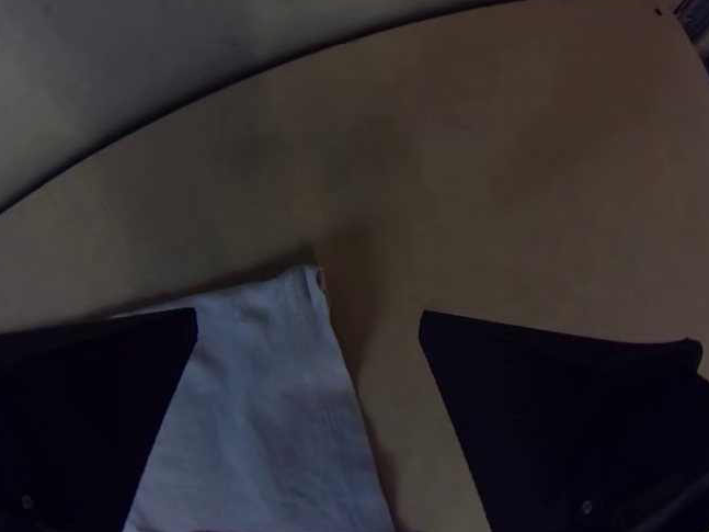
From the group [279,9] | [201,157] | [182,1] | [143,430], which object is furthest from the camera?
[201,157]

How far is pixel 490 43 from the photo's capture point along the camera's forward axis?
0.159 meters

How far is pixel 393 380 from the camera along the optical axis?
16.0 cm

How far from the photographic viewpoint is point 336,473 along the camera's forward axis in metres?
0.160

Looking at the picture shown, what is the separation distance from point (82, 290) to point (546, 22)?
0.302 metres

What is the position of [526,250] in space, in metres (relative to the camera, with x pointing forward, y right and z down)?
(0.157, 0.078, -0.005)

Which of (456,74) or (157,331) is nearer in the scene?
(157,331)

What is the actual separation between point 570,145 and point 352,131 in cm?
10.8

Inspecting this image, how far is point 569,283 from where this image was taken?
0.155 meters

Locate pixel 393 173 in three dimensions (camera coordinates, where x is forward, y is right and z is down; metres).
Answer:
(0.162, 0.018, -0.040)

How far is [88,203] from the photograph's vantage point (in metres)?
0.174

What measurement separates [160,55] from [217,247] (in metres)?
0.101

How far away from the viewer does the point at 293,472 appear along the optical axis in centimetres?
16.2

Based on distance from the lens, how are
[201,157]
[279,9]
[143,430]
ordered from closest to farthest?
[143,430]
[279,9]
[201,157]

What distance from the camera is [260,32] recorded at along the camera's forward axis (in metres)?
0.155

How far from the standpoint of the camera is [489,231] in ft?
0.520

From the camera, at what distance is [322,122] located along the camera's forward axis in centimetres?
16.5

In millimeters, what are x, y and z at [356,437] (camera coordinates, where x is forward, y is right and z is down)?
(160, 3, 78)

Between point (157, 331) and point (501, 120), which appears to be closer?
point (157, 331)

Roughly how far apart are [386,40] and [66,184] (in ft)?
0.669

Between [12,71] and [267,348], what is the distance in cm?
18.3

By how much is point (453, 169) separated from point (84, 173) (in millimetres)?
202

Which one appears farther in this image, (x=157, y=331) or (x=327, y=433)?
(x=327, y=433)
